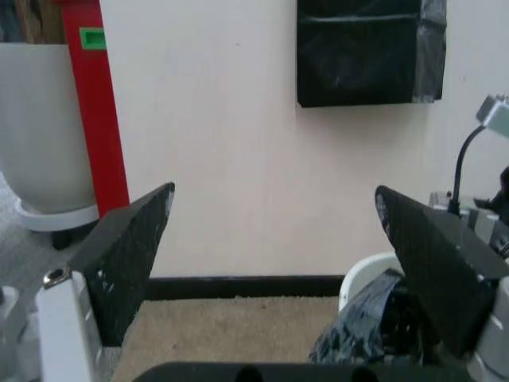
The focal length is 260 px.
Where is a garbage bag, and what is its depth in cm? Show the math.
Pixel: (368, 52)
Edges: (297, 53), (444, 53)
Span in pixels = 444 - 297 = 147 px
Real span ≈ 30.0 cm
Depth = focal length * real span / span in pixels = 260 * 30.0 / 147 = 53.1 cm
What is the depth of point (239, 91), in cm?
56.8
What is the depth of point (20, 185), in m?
0.82
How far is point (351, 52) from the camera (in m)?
0.51
